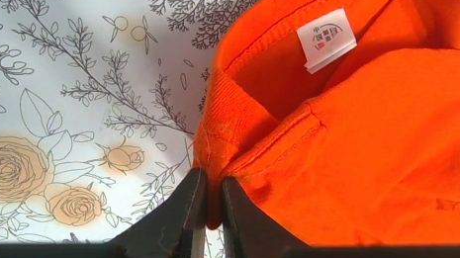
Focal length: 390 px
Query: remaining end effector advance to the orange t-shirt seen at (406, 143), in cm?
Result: Approx. 7.6cm
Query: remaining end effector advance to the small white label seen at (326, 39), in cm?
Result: Approx. 8.0cm
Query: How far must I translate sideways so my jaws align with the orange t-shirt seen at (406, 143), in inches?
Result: Right: 5.0in
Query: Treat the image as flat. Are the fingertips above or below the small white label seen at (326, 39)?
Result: Below
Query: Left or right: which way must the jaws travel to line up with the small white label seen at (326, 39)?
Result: Right
